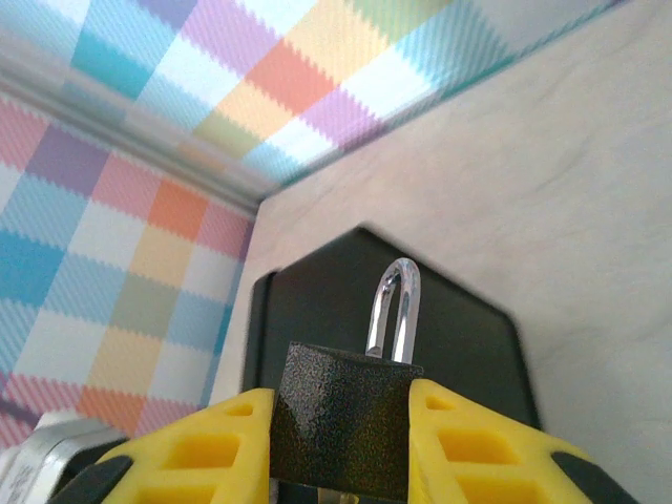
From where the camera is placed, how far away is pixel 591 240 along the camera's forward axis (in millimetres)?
285

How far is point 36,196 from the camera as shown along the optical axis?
0.580 metres

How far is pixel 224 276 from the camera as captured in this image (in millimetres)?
746

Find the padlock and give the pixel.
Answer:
(347, 404)

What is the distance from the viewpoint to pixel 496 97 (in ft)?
1.328

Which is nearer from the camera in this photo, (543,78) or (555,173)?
(555,173)

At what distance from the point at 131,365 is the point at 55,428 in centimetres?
48.3

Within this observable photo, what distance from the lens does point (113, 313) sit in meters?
0.617

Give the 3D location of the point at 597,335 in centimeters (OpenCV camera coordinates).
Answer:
(17.0, 5.2, 26.1)

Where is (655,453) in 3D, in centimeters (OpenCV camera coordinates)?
(17.4, 10.7, 22.0)

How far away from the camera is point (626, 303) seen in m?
0.256

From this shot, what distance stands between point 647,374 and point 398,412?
22.8cm

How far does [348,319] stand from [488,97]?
0.329 metres

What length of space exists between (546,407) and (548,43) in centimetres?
32.6

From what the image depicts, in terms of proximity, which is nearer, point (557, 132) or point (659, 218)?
point (659, 218)

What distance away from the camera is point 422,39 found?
423 mm

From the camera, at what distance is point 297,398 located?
8.8 cm

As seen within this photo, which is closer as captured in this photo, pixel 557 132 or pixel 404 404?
pixel 404 404
